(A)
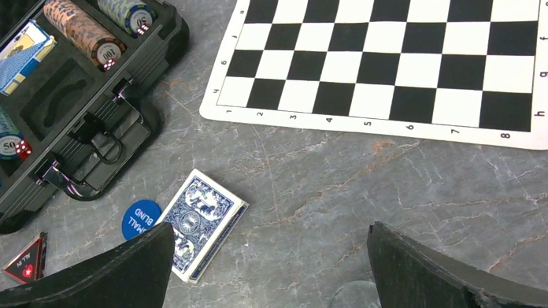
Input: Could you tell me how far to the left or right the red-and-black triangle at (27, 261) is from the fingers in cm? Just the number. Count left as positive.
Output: +27.9
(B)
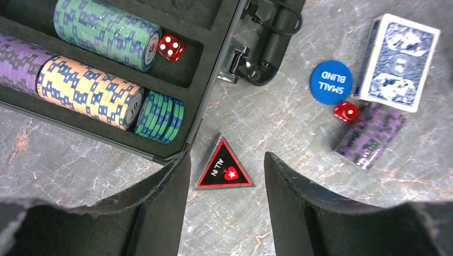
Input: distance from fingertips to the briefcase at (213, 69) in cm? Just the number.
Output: 8.3
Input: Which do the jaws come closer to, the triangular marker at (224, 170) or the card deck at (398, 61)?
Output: triangular marker
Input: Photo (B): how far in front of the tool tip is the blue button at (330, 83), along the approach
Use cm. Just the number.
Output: 11.8
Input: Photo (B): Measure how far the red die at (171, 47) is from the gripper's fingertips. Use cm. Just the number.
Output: 11.0
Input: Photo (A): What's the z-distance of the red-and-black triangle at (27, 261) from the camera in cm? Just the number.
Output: 38.4
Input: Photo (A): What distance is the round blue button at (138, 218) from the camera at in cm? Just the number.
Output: 35.9
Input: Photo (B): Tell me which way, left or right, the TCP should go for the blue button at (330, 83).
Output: right
